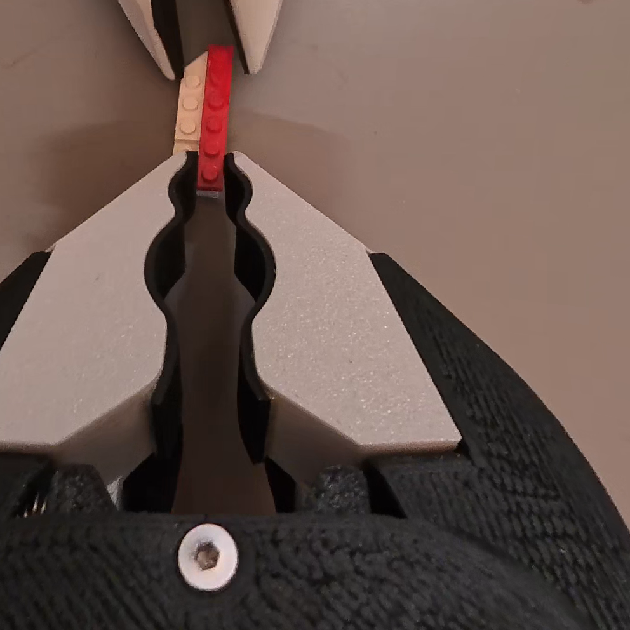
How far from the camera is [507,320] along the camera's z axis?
6.64 inches

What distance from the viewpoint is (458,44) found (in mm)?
168

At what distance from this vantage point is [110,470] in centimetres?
7.3

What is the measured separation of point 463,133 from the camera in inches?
6.61

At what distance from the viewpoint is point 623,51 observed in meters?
0.178

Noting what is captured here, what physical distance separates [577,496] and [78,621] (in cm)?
5.5

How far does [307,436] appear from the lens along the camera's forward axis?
74mm

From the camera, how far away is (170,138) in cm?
15.0

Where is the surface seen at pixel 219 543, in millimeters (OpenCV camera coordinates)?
(-11, 22, 57)

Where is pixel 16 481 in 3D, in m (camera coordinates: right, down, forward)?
(-0.036, 0.019, 0.060)

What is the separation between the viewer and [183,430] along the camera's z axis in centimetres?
15.0

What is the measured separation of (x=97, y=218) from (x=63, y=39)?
0.094 metres

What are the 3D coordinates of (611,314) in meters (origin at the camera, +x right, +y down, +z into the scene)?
(0.083, -0.003, 0.174)

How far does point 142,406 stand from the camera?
7.0 cm
